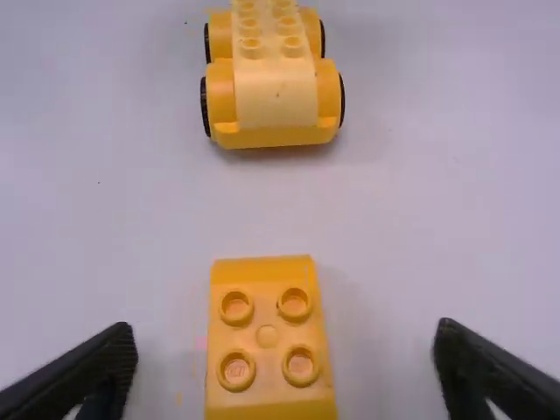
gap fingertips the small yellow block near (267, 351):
1.0 cm
